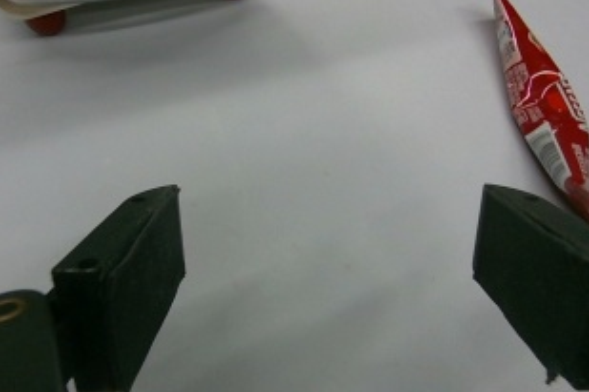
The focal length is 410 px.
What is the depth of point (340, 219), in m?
0.14
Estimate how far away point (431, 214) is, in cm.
14.8
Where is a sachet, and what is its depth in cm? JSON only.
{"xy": [548, 109], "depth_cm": 17.2}
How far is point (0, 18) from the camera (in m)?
0.19
